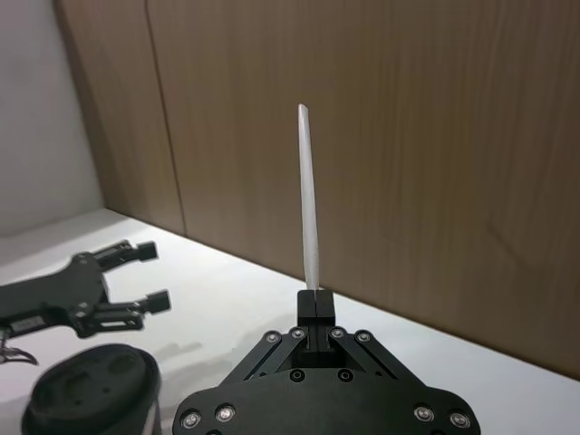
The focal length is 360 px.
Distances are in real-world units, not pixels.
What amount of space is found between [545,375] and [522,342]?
35 millimetres

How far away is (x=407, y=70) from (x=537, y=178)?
0.16m

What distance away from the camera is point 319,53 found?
1.344 feet

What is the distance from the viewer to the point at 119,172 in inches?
32.58

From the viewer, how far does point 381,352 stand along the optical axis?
13.8 cm

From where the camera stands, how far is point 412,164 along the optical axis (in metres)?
0.38

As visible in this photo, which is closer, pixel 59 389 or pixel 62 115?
pixel 59 389

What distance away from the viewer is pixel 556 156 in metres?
0.30

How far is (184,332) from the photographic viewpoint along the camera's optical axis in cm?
45.4

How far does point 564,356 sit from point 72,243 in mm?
826

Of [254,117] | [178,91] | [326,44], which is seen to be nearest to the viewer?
[326,44]

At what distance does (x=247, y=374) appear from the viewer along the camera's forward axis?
0.413 feet

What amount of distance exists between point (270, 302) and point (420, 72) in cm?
34.4

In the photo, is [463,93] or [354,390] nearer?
[354,390]

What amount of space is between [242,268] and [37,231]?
0.53 meters

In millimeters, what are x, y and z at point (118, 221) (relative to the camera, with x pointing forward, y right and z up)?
(829, -406, -9)

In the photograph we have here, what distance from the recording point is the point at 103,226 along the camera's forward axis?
0.81m

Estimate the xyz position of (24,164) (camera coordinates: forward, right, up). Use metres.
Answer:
(0.774, -0.586, 0.117)

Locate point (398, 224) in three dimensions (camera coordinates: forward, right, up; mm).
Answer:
(419, 125, -8)

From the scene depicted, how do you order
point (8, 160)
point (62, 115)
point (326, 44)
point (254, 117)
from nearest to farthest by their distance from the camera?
point (326, 44), point (254, 117), point (8, 160), point (62, 115)

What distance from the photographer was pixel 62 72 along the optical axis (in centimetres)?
79.7

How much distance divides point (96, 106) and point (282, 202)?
0.55 metres

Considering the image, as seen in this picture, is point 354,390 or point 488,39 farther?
point 488,39
